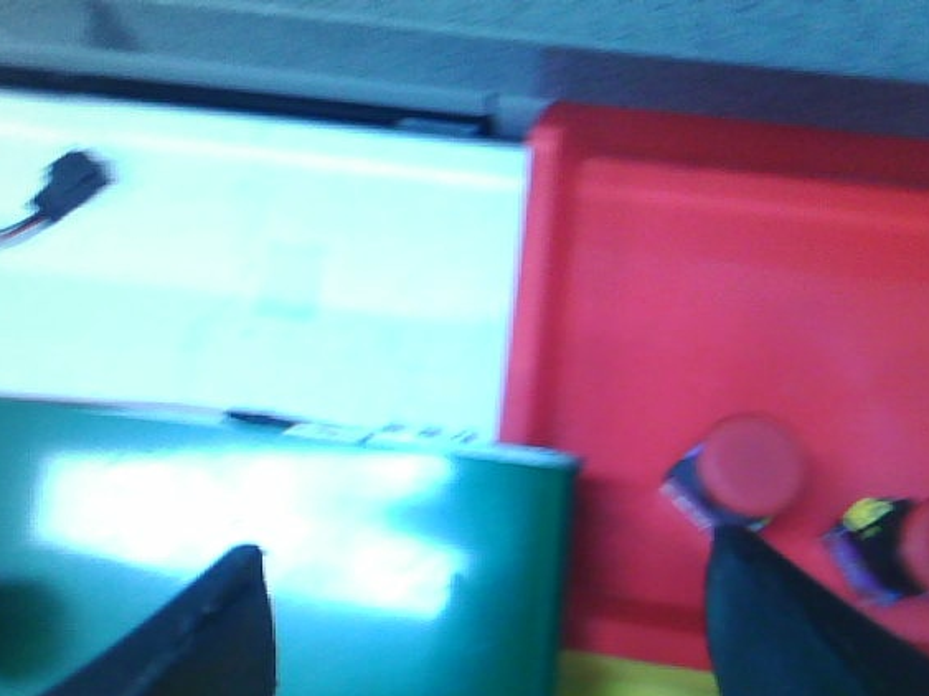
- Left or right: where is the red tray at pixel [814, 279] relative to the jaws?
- right
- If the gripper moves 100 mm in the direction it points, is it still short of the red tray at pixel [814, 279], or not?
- yes
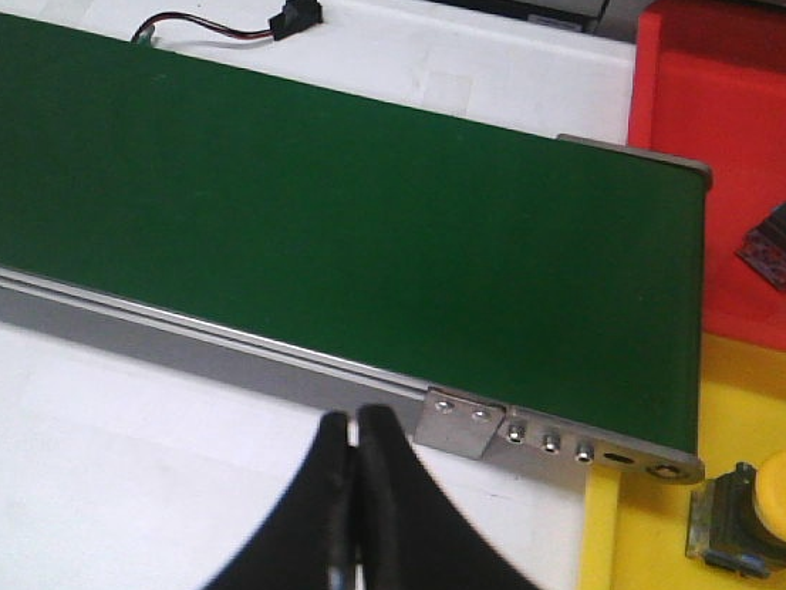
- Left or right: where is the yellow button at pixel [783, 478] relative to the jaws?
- right
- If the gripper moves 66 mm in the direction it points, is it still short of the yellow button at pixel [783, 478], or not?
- yes
